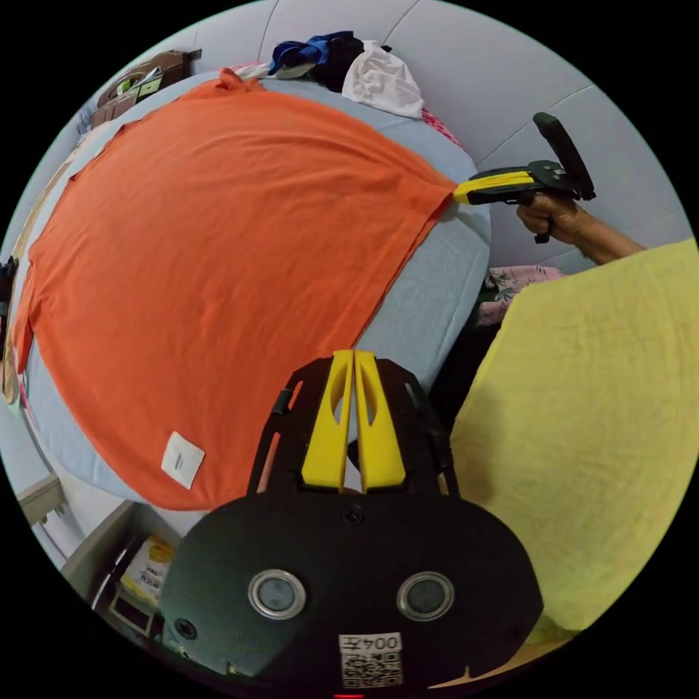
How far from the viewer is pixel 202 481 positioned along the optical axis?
8.13 inches

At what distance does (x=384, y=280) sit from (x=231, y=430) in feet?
0.995

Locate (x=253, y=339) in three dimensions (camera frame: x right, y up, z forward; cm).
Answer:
(-12.7, 2.3, 24.2)

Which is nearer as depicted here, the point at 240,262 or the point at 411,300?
the point at 240,262

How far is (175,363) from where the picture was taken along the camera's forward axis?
0.206 m

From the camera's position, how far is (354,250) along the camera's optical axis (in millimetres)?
287

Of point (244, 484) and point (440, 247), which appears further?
point (440, 247)

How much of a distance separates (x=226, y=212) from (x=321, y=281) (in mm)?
191

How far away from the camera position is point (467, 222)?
1.322ft

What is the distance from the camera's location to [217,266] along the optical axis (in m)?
0.227

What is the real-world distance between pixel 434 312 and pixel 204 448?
41.9 cm

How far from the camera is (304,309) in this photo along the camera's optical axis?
264mm

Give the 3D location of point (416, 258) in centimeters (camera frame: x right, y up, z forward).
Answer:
(11.0, 17.6, 33.1)

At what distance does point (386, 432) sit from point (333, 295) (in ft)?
0.770

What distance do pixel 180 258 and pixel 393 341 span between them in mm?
348

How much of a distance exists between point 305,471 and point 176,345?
0.867 ft

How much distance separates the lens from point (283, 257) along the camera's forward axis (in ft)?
0.837

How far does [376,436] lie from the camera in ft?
0.248

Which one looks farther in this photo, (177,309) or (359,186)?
(359,186)

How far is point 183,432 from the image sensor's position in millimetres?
205

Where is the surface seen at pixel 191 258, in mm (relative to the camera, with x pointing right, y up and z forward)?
(-229, 141, 215)
